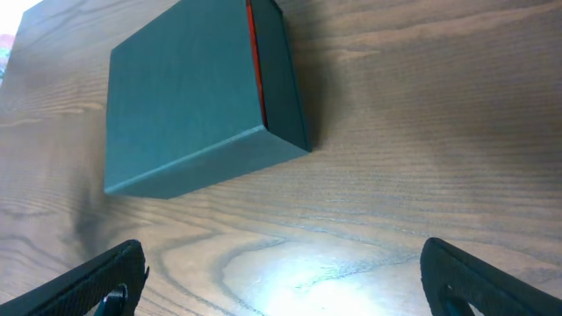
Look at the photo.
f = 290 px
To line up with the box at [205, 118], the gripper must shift left.
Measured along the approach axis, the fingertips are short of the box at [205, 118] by 15.2cm.
